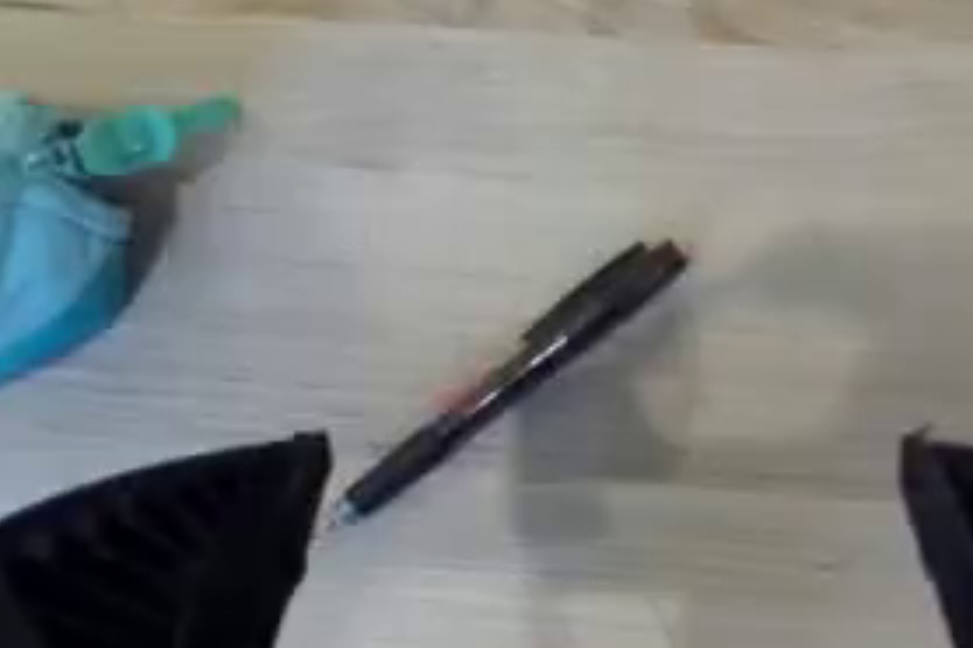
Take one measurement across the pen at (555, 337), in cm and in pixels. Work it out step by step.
Actual size ≈ 13.3 cm
Edge pixels: (334, 508), (675, 246)
Apparent size = sqrt((675 - 334)^2 + (508 - 246)^2) = 430 px
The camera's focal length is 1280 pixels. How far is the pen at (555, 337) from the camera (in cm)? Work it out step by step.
Distance = focal length * actual size / apparent size = 1280 * 13.3 / 430 = 39.6 cm
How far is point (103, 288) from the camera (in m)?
0.389
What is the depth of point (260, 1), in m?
0.406
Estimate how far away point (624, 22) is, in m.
0.396
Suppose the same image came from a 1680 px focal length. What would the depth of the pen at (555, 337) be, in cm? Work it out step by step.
Distance = focal length * actual size / apparent size = 1680 * 13.3 / 430 = 52.0 cm
